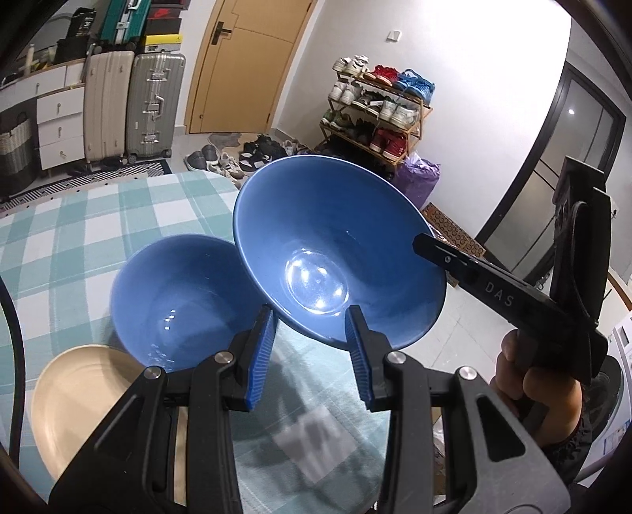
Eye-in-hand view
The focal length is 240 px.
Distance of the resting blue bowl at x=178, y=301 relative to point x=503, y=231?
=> The distance is about 8.5 feet.
